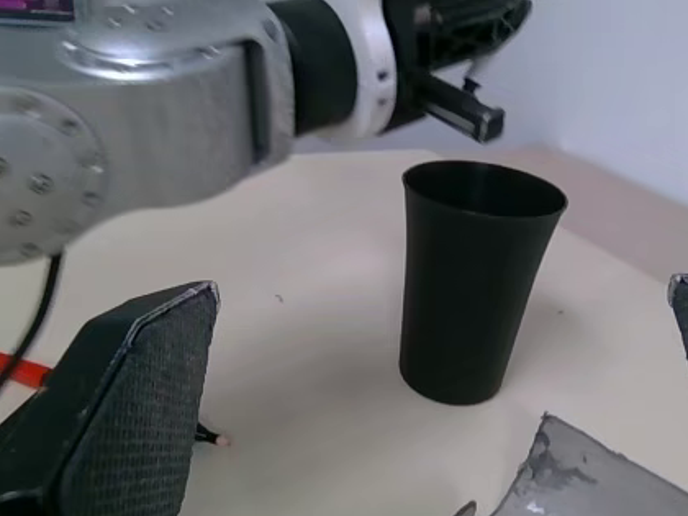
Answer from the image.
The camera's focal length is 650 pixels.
Is point (615, 490) more than 10 centimetres from where the picture was taken? Yes or no?
Yes
Quick one: how much further out is point (523, 233) than point (135, 169)?
10.9 centimetres
Tell which is farther away: point (361, 418) or point (217, 100).
Point (361, 418)
Say whether point (158, 64) is located less than 30 centimetres from the camera that shot this. Yes or no?
Yes
the depth at point (67, 118)?
16.9 centimetres
Distance, point (158, 64) to point (135, 169)?
3.0 centimetres
Please give distance of point (67, 118) from point (217, 100).
4.1 centimetres
